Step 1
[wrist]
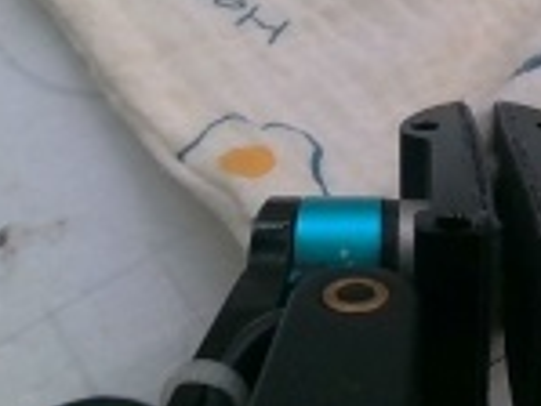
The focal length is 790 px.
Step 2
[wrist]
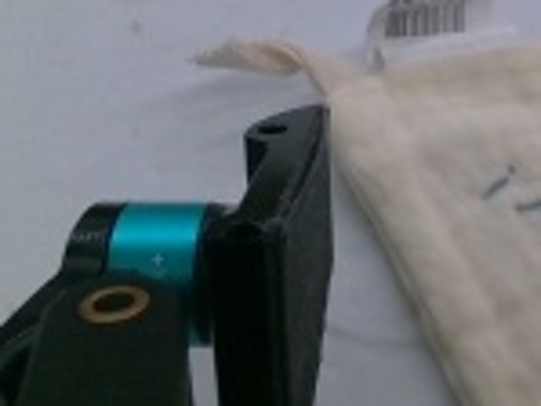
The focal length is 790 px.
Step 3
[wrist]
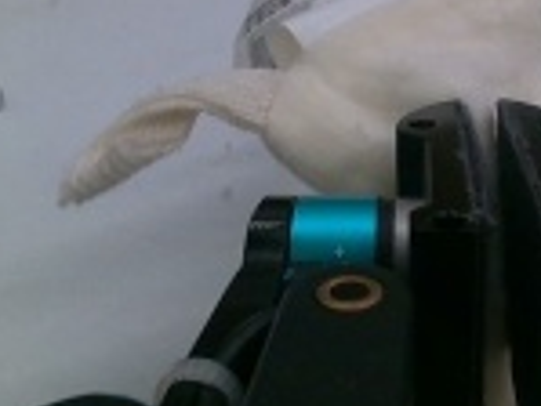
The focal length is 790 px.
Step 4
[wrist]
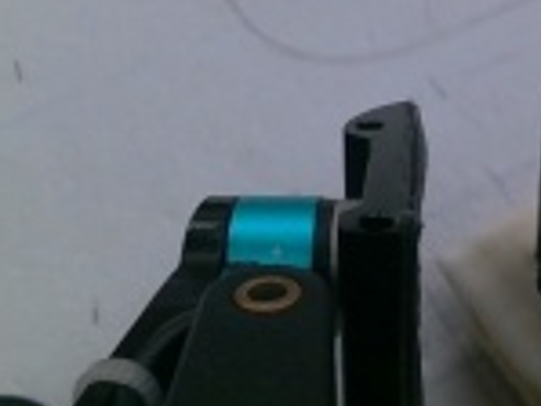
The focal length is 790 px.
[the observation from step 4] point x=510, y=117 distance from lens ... 136 mm
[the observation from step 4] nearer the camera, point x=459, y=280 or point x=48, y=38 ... Point x=459, y=280
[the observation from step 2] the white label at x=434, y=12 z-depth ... 183 mm
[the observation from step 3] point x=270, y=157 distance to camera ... 181 mm
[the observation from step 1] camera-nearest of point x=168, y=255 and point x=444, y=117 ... Point x=444, y=117
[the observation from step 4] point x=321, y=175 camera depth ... 138 mm
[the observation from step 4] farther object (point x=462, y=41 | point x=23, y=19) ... Point x=23, y=19
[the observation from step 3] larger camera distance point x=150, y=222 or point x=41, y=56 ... Point x=41, y=56
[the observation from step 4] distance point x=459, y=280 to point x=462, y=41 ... 50 mm
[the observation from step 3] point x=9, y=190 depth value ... 179 mm
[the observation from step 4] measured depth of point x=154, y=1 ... 168 mm
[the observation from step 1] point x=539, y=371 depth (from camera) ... 76 mm
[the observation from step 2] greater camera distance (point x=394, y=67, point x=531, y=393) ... Point x=394, y=67
